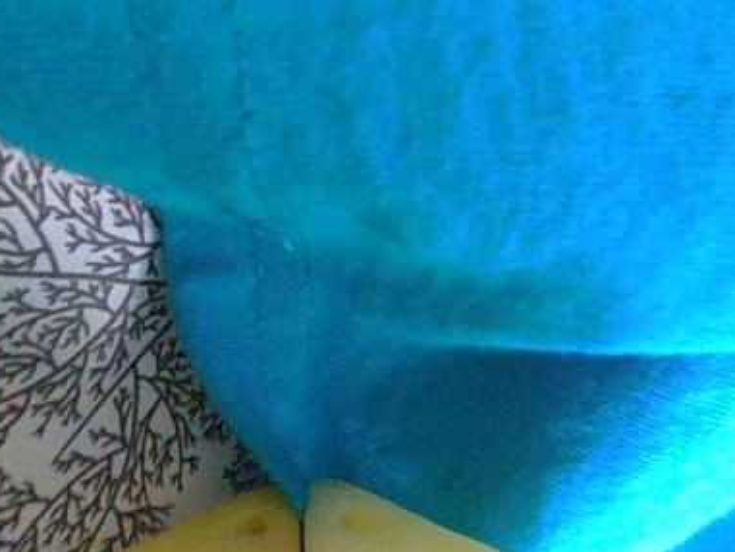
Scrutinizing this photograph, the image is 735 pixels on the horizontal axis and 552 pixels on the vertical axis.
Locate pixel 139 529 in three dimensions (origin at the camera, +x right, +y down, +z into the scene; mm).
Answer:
(-27, 30, 88)

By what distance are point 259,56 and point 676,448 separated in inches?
2.78

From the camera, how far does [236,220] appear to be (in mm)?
82

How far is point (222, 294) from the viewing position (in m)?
0.087

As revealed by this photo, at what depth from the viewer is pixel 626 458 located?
0.097 metres

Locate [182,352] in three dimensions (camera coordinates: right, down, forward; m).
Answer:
(-0.023, 0.009, 0.090)

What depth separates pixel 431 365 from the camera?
3.70 inches

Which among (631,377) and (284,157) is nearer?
(284,157)

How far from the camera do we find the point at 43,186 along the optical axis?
2.94 inches

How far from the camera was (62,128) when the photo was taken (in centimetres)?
7.1

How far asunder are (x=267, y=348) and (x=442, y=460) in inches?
1.07

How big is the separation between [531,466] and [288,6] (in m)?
0.062

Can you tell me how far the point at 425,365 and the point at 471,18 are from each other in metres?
0.043

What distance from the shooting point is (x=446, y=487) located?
98mm

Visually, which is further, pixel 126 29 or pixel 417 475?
pixel 417 475

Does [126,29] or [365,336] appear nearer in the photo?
[126,29]

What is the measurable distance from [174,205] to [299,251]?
0.59 inches

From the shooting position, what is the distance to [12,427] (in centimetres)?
7.5

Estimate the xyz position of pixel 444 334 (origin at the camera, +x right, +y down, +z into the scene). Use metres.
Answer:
(0.009, 0.007, 0.091)

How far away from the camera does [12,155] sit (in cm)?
7.2

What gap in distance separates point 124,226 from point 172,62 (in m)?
0.022
